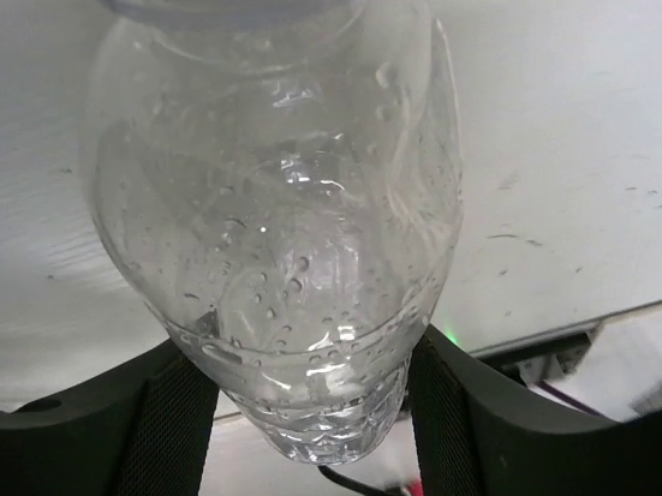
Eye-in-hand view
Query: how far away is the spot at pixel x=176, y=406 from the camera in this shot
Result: approx. 3.9 inches
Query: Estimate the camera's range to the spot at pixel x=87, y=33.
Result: approx. 4.4 inches
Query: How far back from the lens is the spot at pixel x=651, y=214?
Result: approx. 9.3 inches
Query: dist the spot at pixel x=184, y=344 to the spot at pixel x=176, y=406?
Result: approx. 0.7 inches
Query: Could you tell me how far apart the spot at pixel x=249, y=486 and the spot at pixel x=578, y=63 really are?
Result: approx. 24.5 inches
